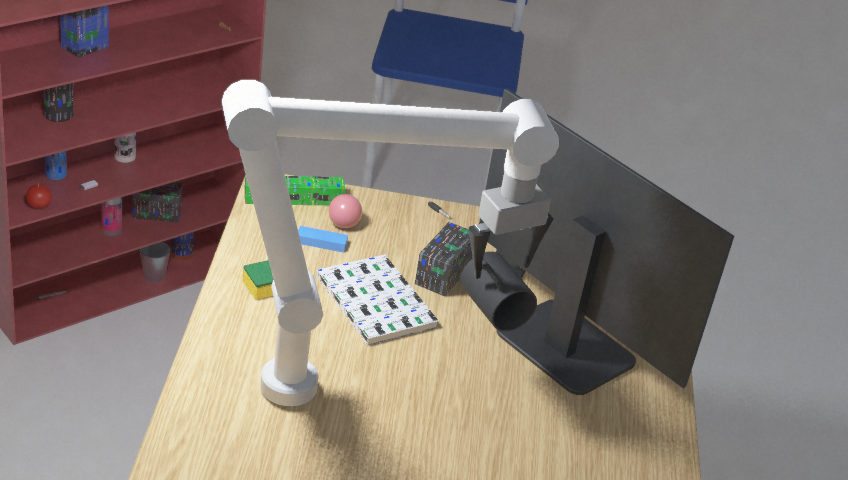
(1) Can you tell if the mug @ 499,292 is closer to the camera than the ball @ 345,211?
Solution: Yes.
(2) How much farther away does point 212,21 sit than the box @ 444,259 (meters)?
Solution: Roughly 1.04 m.
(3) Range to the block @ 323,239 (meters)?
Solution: Roughly 2.66 m.
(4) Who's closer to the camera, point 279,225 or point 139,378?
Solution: Point 279,225.
